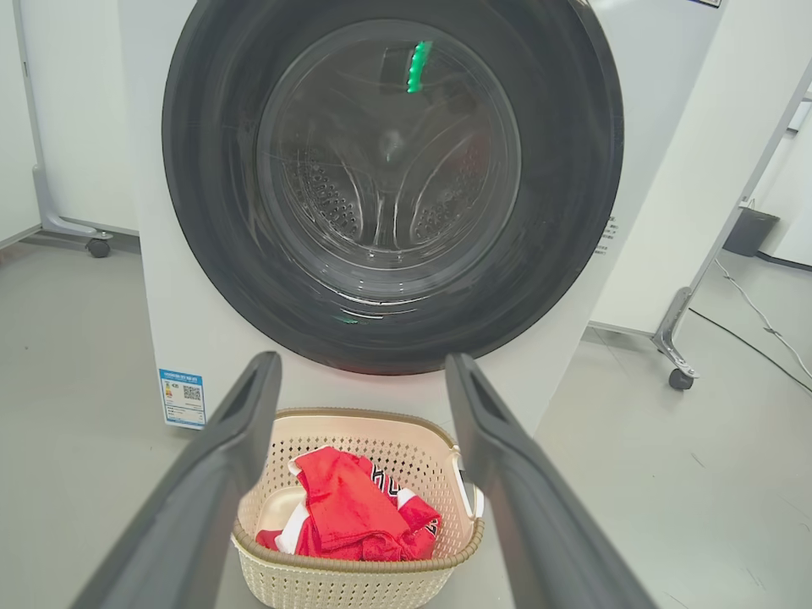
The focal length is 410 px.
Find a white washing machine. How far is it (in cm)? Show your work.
Location: (398, 149)
Opposite edges: (139, 215), (635, 215)
Apparent span = 635 - 139 = 496 px
Actual span ≈ 50.3 cm
Depth = focal length * actual span / apparent span = 410 * 50.3 / 496 = 41.6 cm
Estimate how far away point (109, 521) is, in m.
0.468
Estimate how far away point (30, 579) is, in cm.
39.6
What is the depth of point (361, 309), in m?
0.462
